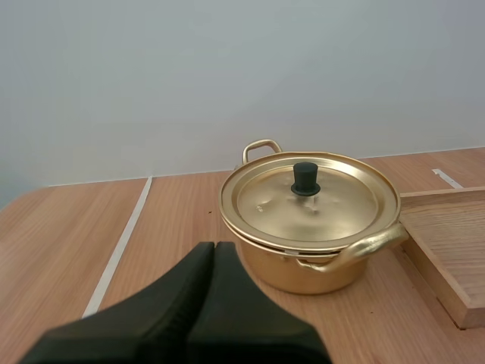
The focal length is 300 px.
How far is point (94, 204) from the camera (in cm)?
43.9
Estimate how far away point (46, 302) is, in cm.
28.7
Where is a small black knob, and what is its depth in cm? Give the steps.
Pixel: (305, 179)
Edges: (305, 161), (305, 196)
Size in the image = 196 - 161 = 35 px
Physical size ≈ 3.4 cm
Distance from the camera = focal length * physical size / size in the image = 300 * 3.4 / 35 = 29.1 cm
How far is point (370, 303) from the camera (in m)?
0.26
